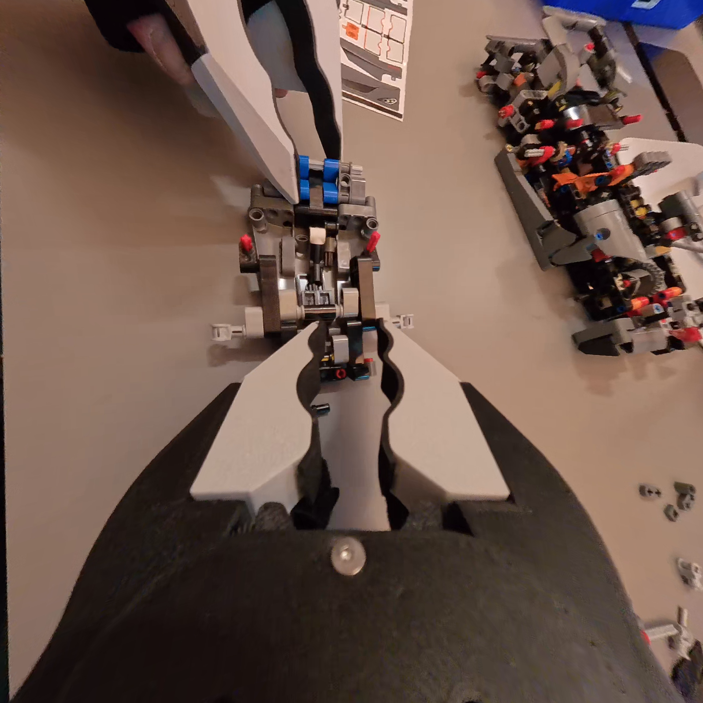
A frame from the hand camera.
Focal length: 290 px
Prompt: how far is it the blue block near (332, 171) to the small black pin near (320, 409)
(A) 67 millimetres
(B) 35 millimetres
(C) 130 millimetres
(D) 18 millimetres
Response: (C)

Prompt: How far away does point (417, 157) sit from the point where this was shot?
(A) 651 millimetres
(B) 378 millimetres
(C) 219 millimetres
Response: (C)

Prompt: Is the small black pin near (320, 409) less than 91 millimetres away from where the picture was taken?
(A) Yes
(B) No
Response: (B)

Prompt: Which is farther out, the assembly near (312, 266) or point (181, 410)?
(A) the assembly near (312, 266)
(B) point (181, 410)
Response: (A)

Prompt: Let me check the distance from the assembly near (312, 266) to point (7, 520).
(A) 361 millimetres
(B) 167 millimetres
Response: (B)

